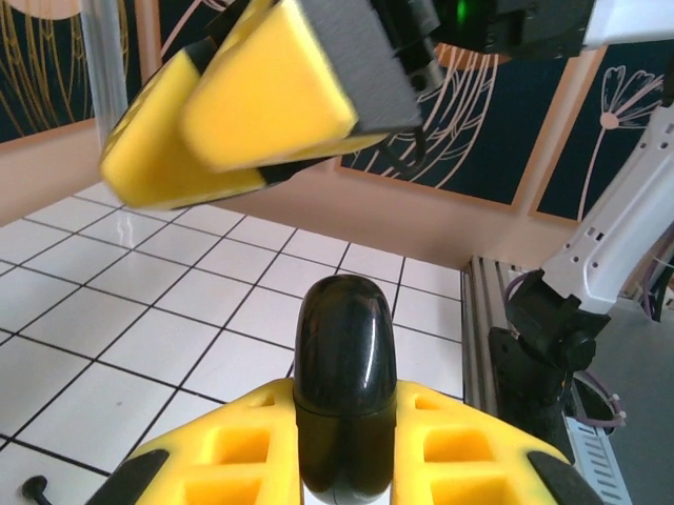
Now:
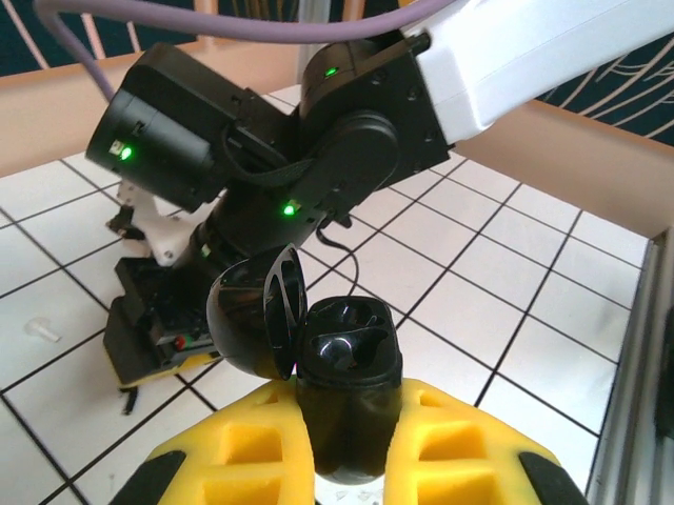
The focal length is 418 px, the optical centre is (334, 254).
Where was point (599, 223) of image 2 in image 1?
[420, 266]
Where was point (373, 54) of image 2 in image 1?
moved
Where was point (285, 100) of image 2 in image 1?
[95, 199]
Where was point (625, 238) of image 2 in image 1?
[443, 276]
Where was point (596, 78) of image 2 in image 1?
[387, 145]
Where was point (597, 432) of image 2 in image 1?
hidden
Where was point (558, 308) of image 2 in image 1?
[406, 361]
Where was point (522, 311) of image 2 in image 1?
hidden
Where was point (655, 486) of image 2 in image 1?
hidden
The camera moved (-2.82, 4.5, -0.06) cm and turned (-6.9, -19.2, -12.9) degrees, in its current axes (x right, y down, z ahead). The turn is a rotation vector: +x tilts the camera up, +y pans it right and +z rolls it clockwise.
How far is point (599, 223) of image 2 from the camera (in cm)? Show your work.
In image 1: (420, 266)
Lens distortion: small
Corrected for the turn = (420, 266) rotated by (6.9, 19.2, 12.9) degrees = (583, 253)
Parallax in y = 253 - 223 = 30 px
Pixels from centre = 253 - 254 = -1 px
Depth = (focal length · move down - pixels from centre · move ahead) / parallax = (418 · 4.5 - (-1) · (-0.06)) / 30 = (1881 - 0.06) / 30 = 1880.94 / 30 = 62.7 cm
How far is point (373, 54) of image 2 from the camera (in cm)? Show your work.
In image 1: it moved, so can't triangulate
Depth ≈ 18.8 cm
